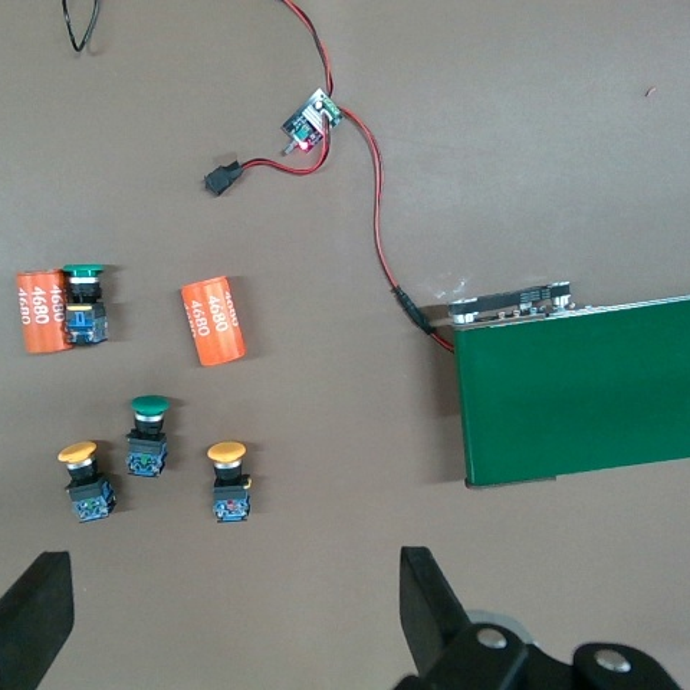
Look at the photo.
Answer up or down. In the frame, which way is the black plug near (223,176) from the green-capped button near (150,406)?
Up

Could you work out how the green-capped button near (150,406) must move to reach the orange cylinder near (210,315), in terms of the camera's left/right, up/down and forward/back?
Right 65 mm, up 89 mm, back 33 mm

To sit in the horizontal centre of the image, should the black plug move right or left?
Right

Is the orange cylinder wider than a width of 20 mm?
Yep

